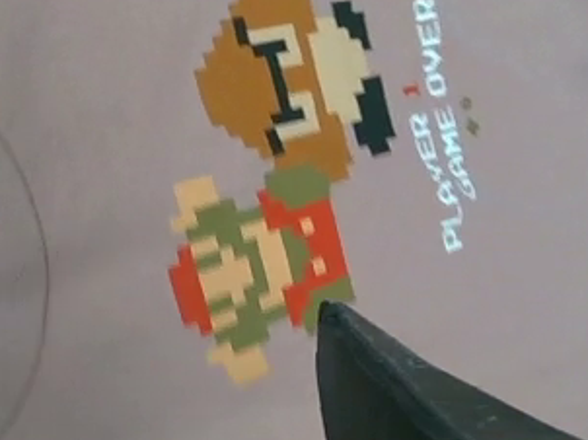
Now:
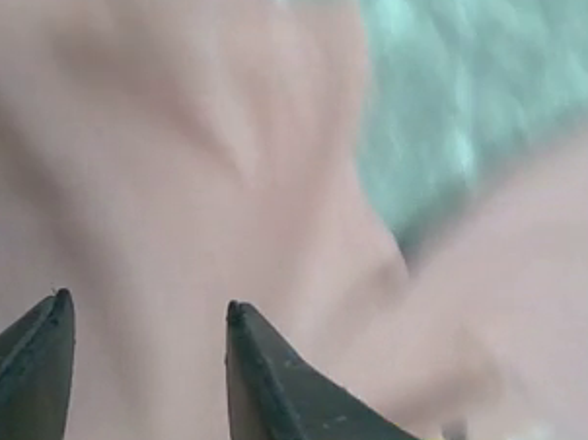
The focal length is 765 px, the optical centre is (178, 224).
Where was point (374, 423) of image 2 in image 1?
on the gripper
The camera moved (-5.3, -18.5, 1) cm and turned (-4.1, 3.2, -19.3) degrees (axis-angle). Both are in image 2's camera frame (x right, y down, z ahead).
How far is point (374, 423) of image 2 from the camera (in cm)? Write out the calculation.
Same point in image 1: it moves with the camera, so can't triangulate
Depth: about 8.7 cm
